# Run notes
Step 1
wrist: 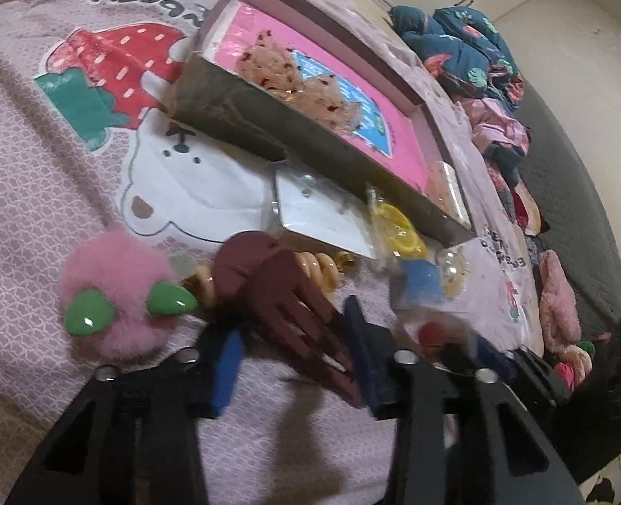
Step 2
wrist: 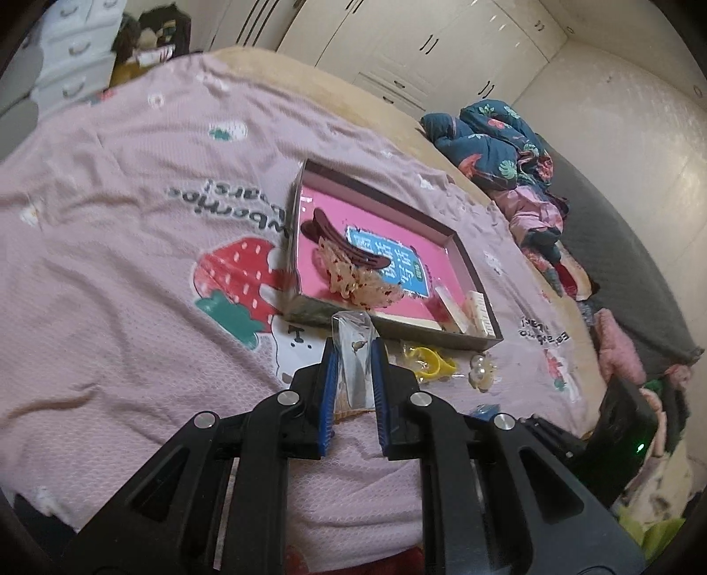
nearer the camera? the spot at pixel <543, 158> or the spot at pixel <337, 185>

spot at pixel <337, 185>

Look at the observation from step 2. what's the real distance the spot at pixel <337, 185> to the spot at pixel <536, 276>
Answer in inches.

33.0

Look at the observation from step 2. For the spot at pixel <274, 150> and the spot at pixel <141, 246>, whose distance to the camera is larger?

spot at pixel <274, 150>

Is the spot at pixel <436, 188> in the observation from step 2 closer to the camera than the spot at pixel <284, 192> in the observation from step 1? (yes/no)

No

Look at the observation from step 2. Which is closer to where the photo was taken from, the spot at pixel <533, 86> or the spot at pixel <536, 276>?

spot at pixel <536, 276>

